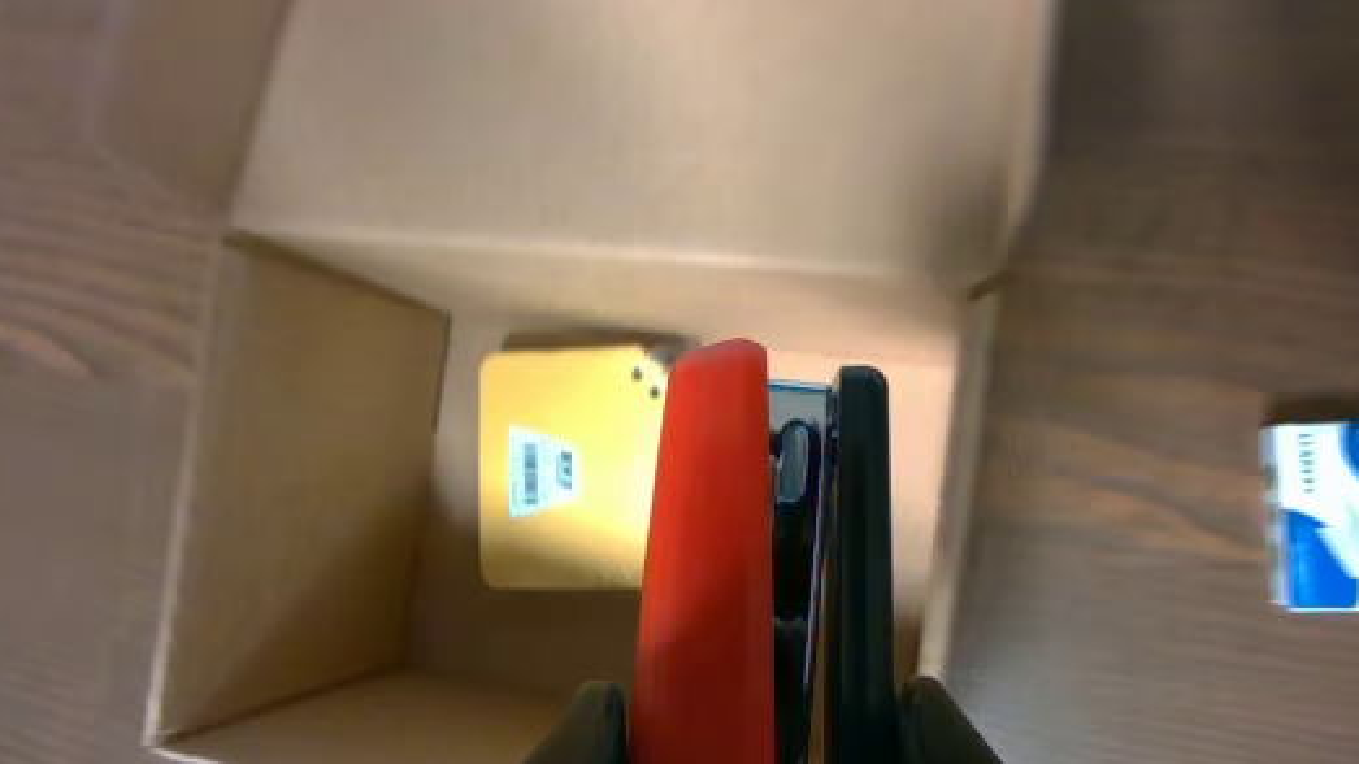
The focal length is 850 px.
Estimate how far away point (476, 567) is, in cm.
29.9
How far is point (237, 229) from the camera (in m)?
0.216
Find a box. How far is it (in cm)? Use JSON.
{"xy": [1339, 469], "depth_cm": 22.9}
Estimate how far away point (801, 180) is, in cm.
18.2
